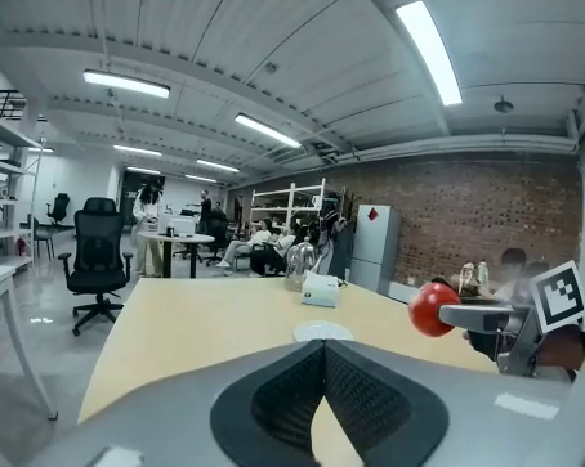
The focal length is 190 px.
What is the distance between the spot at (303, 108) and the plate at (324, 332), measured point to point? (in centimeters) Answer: That's roughly 307.1cm.
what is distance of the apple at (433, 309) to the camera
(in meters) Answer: Close to 0.208m.
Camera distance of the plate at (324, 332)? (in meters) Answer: The camera is 0.453m from the plate at (324, 332).
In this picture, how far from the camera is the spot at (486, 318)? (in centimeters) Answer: Looks like 14.4cm.
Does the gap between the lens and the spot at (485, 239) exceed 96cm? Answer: Yes
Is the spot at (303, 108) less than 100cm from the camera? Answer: No
